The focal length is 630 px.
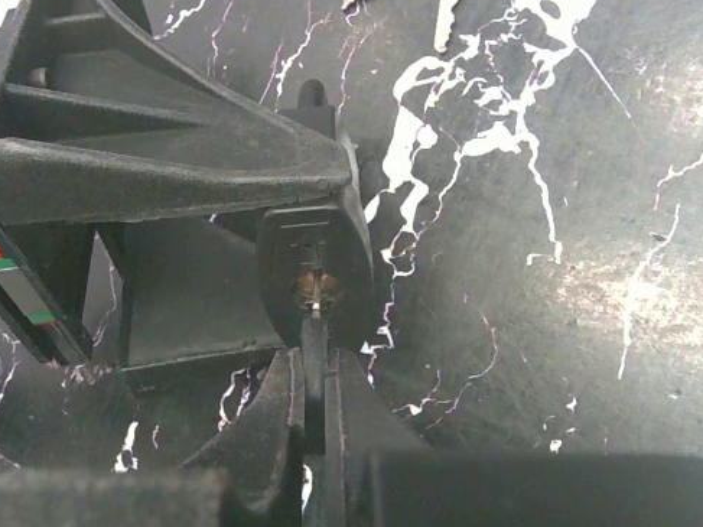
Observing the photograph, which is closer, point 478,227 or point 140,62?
point 140,62

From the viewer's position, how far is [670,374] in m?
0.178

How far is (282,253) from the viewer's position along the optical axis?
15.3 centimetres

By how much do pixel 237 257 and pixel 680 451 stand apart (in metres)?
0.144

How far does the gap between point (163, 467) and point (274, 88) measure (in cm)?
15.5

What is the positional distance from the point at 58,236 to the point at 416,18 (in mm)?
150

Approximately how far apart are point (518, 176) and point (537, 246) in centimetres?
2.4

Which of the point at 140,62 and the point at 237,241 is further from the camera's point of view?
the point at 237,241

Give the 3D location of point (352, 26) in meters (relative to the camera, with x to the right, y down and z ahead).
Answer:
(0.000, -0.092, 0.247)

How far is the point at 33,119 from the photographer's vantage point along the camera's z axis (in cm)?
14.2

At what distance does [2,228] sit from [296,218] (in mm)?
67

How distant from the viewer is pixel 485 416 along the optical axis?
0.195 metres

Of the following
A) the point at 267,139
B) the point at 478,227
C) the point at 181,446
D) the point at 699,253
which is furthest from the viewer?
the point at 181,446

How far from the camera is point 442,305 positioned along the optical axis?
0.682ft

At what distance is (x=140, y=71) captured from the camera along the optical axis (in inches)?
6.52

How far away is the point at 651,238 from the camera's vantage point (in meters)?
0.188

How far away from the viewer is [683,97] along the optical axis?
194 mm

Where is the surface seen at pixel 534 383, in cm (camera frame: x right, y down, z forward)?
(5.6, 3.7, 19.1)

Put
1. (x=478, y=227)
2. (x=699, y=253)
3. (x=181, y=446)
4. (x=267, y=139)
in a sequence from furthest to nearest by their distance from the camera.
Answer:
1. (x=181, y=446)
2. (x=478, y=227)
3. (x=699, y=253)
4. (x=267, y=139)

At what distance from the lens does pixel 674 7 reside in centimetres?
20.1

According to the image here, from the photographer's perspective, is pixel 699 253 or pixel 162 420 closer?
pixel 699 253

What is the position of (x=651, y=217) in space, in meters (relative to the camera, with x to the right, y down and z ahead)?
(0.089, -0.014, 0.190)

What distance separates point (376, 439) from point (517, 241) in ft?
0.423
